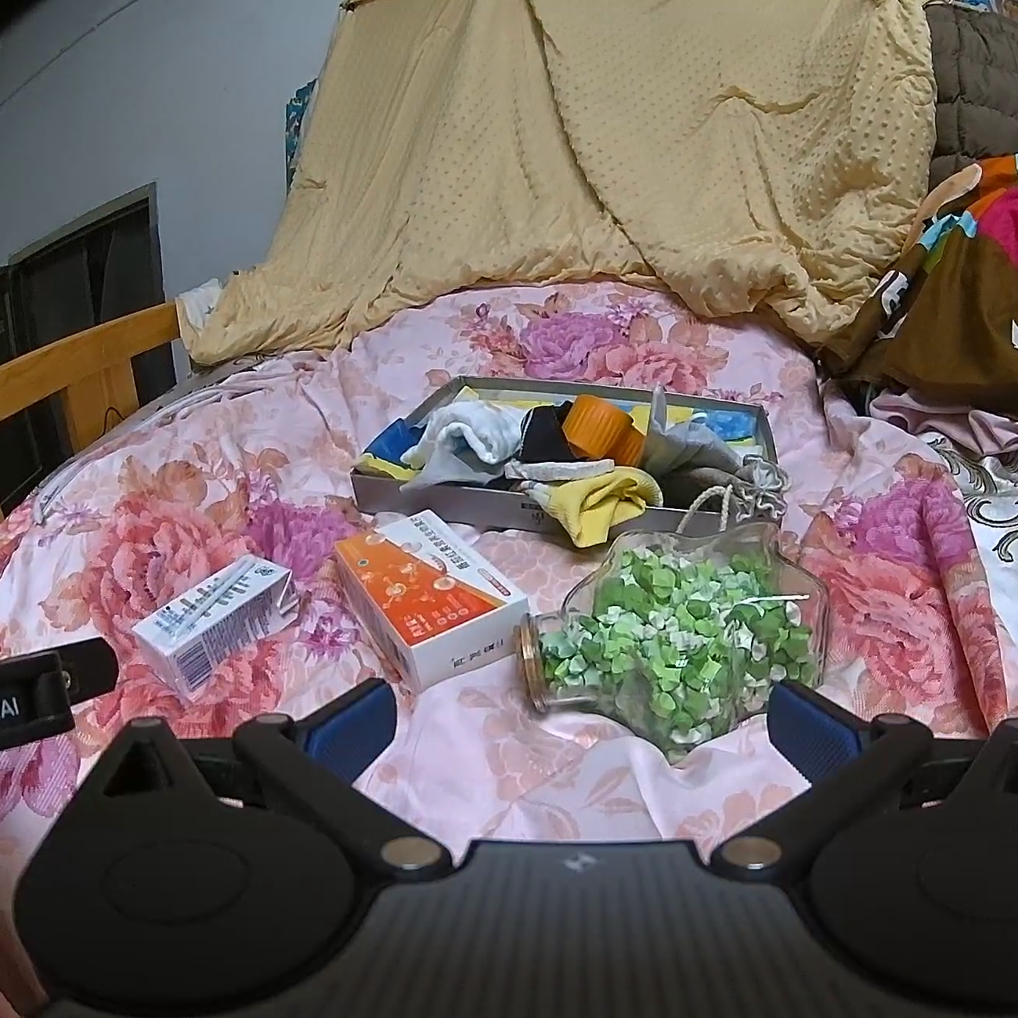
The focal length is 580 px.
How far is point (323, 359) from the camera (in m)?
0.737
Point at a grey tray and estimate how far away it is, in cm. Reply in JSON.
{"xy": [449, 494], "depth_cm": 44.7}
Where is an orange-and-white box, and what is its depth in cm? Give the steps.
Position in the image: (434, 596)
Endpoints: (362, 624), (495, 570)
Size in the image = sqrt((495 - 362)**2 + (624 - 570)**2) = 144 px
Physical size ~ 8.7 cm
Depth = focal length * physical size / size in the image = 580 * 8.7 / 144 = 35.0 cm
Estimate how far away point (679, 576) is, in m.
0.330
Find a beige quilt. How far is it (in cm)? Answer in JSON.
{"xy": [615, 156], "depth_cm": 78.3}
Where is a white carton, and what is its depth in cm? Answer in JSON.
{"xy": [211, 626], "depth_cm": 29.9}
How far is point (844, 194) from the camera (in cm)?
65.1
